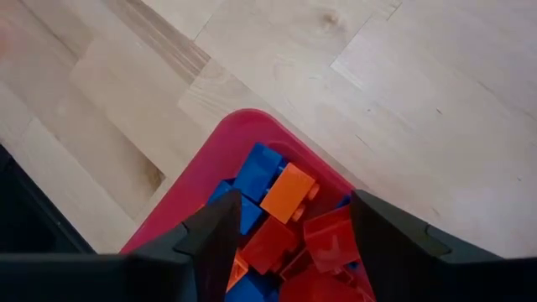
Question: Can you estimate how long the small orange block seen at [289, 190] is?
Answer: 29 mm

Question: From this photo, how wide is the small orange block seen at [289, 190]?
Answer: 18 mm

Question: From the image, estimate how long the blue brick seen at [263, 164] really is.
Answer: 30 mm

